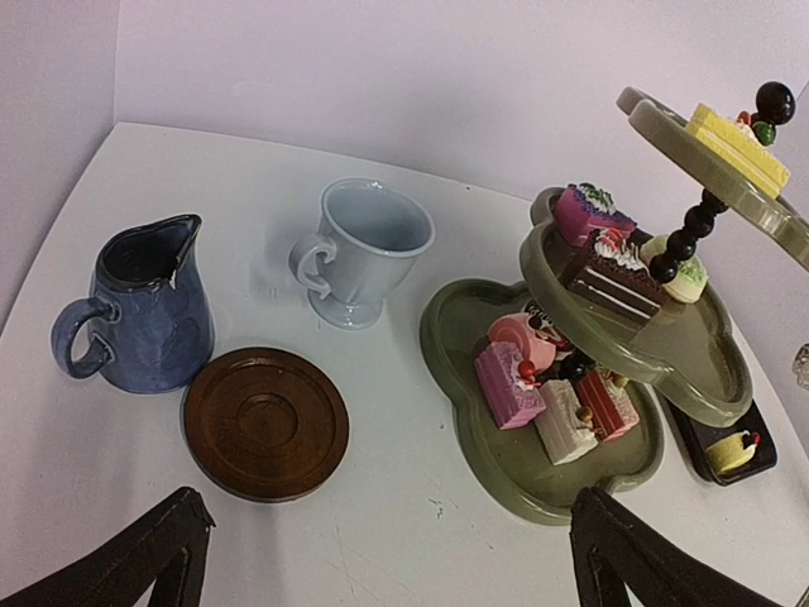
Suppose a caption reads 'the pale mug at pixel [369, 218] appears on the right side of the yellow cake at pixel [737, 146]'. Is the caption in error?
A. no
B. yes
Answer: B
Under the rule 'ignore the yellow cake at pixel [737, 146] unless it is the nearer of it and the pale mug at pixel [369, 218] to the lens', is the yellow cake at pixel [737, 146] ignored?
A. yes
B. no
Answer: B
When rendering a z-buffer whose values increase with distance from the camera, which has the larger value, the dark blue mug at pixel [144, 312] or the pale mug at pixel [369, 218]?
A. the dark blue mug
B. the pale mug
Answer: B
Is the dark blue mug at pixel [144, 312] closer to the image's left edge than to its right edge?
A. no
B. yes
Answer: B
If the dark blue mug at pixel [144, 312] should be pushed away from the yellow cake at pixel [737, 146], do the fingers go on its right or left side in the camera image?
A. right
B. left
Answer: A
